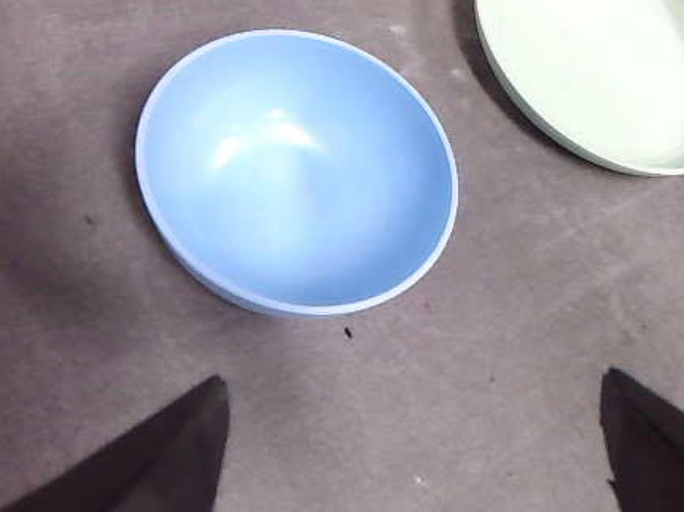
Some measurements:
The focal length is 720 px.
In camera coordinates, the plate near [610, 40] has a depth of 46 cm.
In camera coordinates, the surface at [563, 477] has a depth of 34 cm.
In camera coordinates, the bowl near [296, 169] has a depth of 36 cm.
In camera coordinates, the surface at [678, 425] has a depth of 10 cm.
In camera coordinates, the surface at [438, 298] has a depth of 36 cm.
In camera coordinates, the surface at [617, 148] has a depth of 43 cm.
